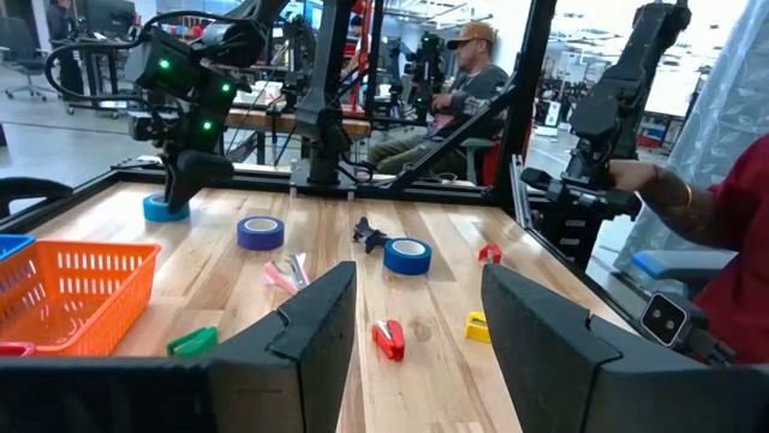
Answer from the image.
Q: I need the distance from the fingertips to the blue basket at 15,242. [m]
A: 0.418 metres
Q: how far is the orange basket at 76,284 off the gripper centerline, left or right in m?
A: Left by 0.313 metres
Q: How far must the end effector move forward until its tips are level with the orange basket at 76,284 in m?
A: 0.232 metres
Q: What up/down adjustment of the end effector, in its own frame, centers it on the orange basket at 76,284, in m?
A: Down by 0.131 metres
